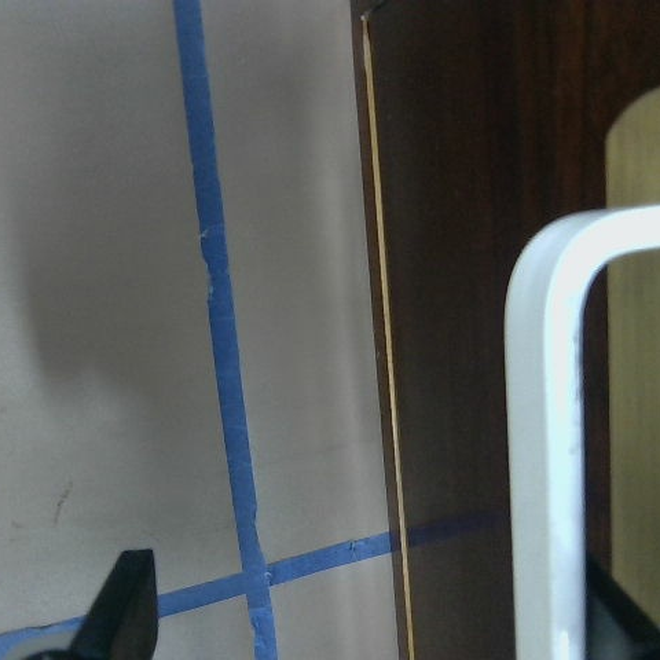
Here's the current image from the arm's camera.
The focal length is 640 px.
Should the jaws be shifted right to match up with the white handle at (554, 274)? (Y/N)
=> Y
